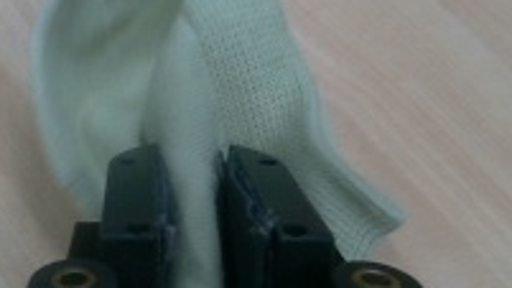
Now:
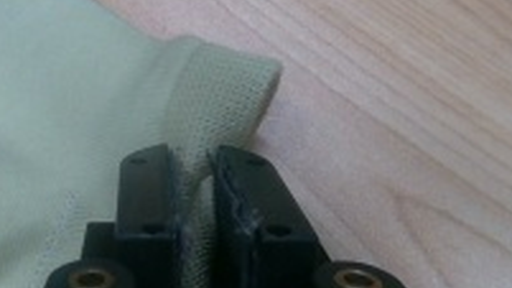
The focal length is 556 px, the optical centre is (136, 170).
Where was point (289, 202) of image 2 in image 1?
on the gripper
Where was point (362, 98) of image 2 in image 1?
out of view
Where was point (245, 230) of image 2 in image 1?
on the gripper
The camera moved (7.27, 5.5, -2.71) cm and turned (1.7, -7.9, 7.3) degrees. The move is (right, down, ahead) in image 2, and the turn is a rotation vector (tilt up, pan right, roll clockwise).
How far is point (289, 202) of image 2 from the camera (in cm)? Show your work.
In image 1: it moves with the camera, so can't triangulate
Estimated depth ≈ 7.8 cm
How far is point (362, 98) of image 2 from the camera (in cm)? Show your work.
In image 1: out of view, so can't triangulate
Estimated depth ≈ 12.2 cm
